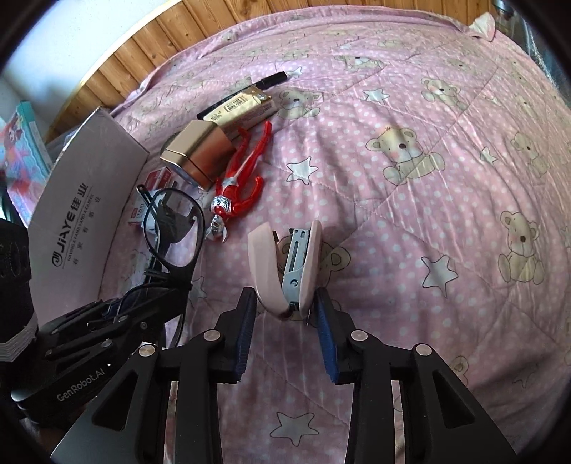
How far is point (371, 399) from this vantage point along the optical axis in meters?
0.047

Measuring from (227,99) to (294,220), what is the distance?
20.9cm

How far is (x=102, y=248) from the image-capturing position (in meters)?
0.209

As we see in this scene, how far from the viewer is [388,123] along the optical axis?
0.538 feet

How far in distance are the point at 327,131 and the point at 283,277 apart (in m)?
0.138

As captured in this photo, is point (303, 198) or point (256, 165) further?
point (256, 165)

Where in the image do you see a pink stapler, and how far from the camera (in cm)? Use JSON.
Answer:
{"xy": [286, 271], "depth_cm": 12.2}

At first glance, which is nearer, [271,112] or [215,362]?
[215,362]

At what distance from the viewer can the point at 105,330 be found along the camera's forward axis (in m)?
0.079

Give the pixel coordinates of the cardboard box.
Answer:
(89, 199)

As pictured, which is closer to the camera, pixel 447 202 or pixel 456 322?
pixel 456 322

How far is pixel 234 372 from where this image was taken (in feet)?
0.213

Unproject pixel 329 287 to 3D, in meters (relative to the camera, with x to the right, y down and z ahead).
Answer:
(0.029, 0.031, 0.131)

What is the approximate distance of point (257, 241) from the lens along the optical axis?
4.75 inches

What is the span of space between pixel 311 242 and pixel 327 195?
0.158 ft

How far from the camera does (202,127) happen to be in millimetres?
171

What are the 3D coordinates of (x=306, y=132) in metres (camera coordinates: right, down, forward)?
(0.022, -0.097, 0.188)

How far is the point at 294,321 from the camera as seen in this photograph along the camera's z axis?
129mm

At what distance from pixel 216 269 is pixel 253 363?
0.076 m
